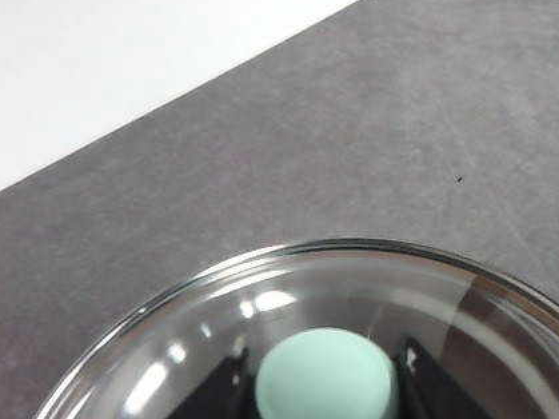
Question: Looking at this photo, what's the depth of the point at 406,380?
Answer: About 10.2 cm.

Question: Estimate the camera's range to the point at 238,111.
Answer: About 58.3 cm.

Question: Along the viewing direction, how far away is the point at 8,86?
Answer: About 49.5 cm.

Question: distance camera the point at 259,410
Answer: About 10.3 cm.

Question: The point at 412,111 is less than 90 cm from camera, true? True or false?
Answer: True.

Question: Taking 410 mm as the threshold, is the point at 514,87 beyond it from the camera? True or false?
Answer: True.

